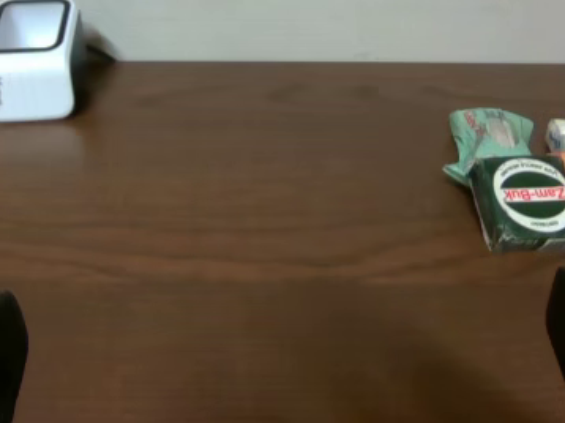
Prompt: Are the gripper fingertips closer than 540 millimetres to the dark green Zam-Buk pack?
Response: Yes

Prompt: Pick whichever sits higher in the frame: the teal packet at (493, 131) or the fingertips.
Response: The teal packet at (493, 131)

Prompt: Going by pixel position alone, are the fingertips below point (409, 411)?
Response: No

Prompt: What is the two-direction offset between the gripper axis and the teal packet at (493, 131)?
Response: Right by 177 millimetres; down by 96 millimetres

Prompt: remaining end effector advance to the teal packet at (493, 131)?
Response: Roughly 311 millimetres

